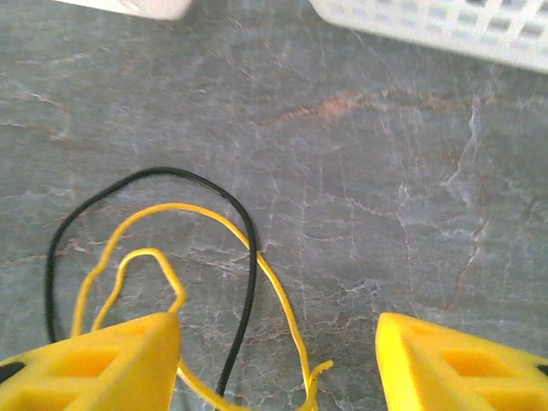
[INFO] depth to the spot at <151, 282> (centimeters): 16
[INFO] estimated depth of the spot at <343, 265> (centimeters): 14
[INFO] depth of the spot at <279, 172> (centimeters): 16
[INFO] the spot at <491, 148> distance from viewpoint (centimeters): 14
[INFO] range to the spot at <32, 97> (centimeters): 21
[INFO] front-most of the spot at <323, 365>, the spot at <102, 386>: spot at <102, 386>
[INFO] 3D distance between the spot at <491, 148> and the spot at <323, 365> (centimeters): 11
